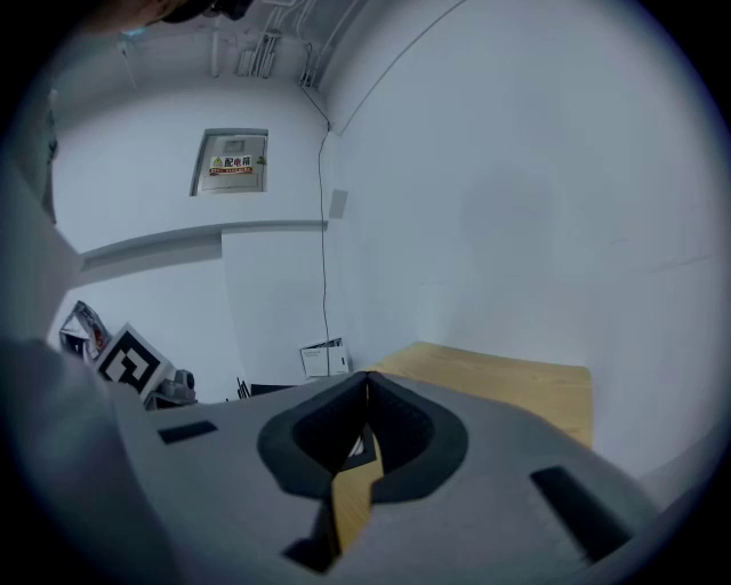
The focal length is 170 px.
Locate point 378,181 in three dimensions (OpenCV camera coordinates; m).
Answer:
(0.054, -0.519, 0.752)

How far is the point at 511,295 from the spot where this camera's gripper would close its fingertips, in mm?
491

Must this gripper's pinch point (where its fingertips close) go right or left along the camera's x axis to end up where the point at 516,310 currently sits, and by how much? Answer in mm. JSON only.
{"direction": "right", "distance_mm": 413}

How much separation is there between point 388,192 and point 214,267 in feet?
3.441

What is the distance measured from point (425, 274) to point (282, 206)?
891 mm

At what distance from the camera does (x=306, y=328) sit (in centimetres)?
100.9

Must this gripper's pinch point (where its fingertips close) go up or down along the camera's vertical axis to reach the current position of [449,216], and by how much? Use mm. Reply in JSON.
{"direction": "up", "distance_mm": 289}

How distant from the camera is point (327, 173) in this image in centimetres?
99.7

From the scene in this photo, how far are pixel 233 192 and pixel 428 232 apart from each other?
1110 millimetres

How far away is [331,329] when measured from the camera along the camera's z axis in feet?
3.580

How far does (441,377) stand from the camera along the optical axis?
41.3 centimetres

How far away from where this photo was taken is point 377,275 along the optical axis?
2.867ft

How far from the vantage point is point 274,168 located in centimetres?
88.8

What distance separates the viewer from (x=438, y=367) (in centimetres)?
46.7

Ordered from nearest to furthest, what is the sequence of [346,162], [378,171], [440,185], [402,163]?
1. [440,185]
2. [402,163]
3. [378,171]
4. [346,162]

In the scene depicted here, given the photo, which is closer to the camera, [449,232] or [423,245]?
[449,232]

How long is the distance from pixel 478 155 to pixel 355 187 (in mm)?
689

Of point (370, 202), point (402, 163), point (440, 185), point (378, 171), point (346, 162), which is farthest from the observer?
point (346, 162)

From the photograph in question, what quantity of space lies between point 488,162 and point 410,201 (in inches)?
12.37

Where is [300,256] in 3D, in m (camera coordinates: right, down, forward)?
(-0.409, -0.200, 1.013)

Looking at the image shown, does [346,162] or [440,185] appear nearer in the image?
[440,185]

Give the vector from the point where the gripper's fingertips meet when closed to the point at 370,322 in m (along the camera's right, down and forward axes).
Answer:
(0.025, 0.143, 0.877)

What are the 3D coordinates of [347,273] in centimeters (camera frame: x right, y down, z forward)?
(-12.8, -10.0, 111.5)

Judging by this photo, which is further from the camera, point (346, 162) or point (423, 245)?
point (346, 162)

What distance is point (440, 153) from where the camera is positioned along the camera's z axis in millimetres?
475

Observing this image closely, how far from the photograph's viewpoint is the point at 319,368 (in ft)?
3.222

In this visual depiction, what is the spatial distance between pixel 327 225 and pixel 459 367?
1.075 m
